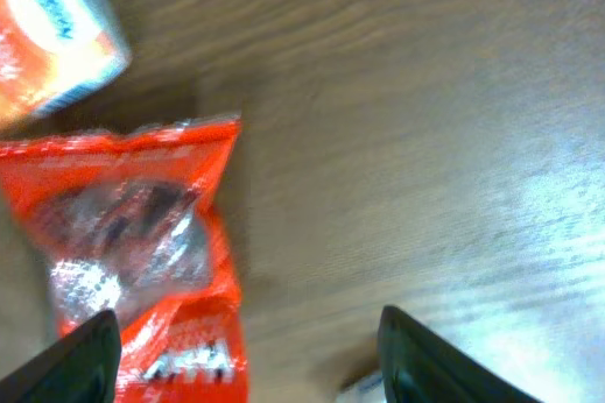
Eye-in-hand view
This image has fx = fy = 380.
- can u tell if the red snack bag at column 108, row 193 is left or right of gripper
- Left.
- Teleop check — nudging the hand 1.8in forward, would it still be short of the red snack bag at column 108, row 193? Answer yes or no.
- Yes.
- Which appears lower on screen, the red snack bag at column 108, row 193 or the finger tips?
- The finger tips.
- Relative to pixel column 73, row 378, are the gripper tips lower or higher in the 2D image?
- Higher.
